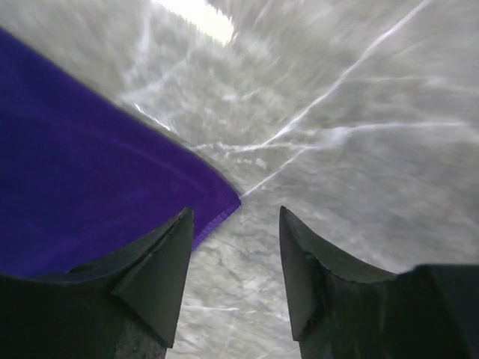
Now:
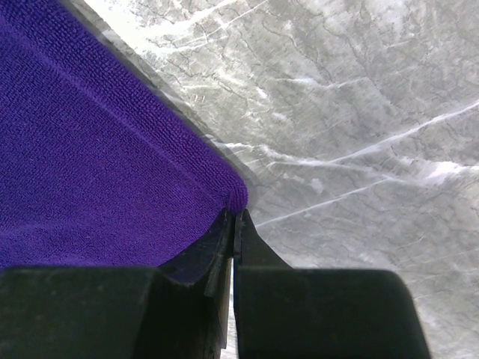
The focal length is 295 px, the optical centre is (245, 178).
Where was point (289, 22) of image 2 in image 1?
[211, 68]
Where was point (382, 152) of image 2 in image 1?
[293, 130]
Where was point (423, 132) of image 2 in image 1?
[312, 110]
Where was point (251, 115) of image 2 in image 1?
[206, 124]
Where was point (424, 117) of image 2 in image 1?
[309, 101]
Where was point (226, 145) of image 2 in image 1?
[196, 147]
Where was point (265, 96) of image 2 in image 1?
[210, 112]
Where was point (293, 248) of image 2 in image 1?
[263, 218]
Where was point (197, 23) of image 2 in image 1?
[164, 81]
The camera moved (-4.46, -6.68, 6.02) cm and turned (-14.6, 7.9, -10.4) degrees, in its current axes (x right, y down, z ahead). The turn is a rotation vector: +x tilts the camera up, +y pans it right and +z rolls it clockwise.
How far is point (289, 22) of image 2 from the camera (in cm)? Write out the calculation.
Match in image 1: (211, 68)
Lens distortion: small
Corrected for the turn = (211, 68) rotated by (14.6, -7.9, 10.4) degrees = (192, -42)
Parallax in x = 192 - 289 = -97 px
Pixels from centre = 192 - 245 = -53 px
Depth = (focal length * move right - pixels from centre * move ahead) / parallax = (295 * (-4.46) - (-53) * 6.02) / (-97) = (-1315.7 - (-319.06)) / (-97) = -996.64 / (-97) = 10.3 cm
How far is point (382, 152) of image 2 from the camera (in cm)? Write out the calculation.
Match in image 1: (293, 130)
Lens distortion: small
Corrected for the turn = (293, 130) rotated by (14.6, -7.9, 10.4) degrees = (269, 56)
Parallax in x = 269 - 382 = -113 px
Pixels from centre = 269 - 245 = 24 px
Depth = (focal length * move right - pixels from centre * move ahead) / parallax = (295 * (-4.46) - 24 * 6.02) / (-113) = (-1315.7 - 144.48) / (-113) = -1460.18 / (-113) = 12.9 cm
